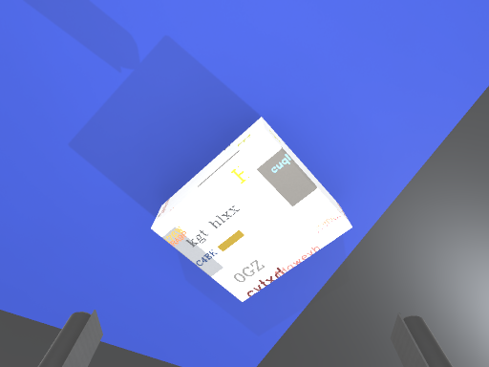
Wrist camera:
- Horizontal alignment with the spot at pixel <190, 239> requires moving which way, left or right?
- Left, no doubt.
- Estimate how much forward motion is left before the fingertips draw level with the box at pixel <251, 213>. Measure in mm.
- 37 mm ahead.
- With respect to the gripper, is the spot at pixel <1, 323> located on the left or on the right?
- The answer is left.
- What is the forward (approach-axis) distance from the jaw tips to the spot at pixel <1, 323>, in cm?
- About 5.6 cm along the axis.
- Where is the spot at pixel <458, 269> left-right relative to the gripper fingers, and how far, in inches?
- Should be 5.0 in right.
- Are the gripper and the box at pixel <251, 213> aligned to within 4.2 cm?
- Yes.
